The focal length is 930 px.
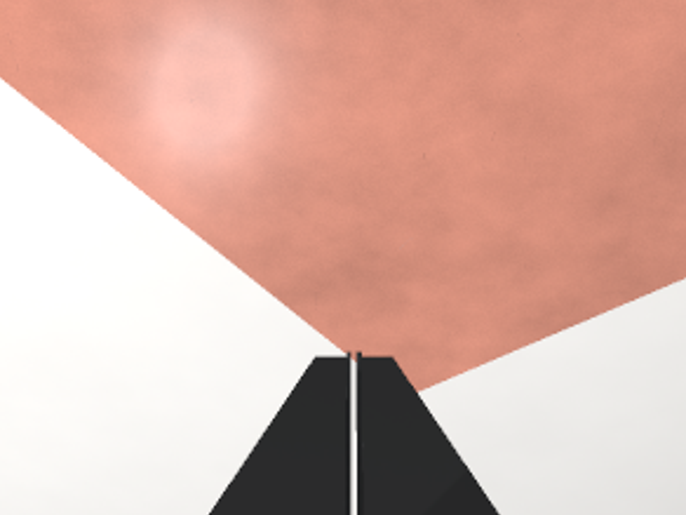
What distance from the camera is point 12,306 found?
43.2 cm

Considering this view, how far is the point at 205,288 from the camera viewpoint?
416 millimetres

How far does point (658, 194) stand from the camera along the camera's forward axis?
0.362 m

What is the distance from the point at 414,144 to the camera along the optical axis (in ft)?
1.149
